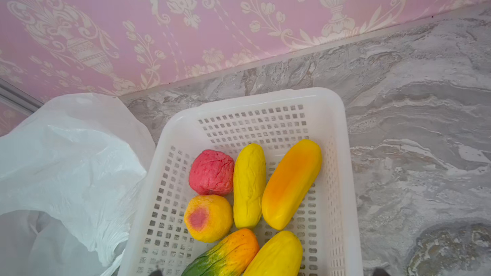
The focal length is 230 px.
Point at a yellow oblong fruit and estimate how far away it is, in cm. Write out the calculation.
Position in the image: (294, 175)
Edges: (266, 222), (314, 142)
Size in pixels = sqrt((314 - 266)^2 + (222 - 142)^2) = 93 px
Real size ≈ 12.2 cm
Depth = focal length * real size / size in pixels = 230 * 12.2 / 93 = 30.2 cm
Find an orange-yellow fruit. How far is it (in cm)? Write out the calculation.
Position in the image: (209, 212)
Edges: (184, 218), (232, 218)
Size in pixels = 232 - 184 = 48 px
Real size ≈ 6.6 cm
Depth = focal length * real size / size in pixels = 230 * 6.6 / 48 = 31.6 cm
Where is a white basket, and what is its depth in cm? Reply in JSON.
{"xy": [272, 119], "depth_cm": 32.7}
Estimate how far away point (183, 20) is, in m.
0.45
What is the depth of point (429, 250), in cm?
26.8
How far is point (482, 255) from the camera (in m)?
0.25
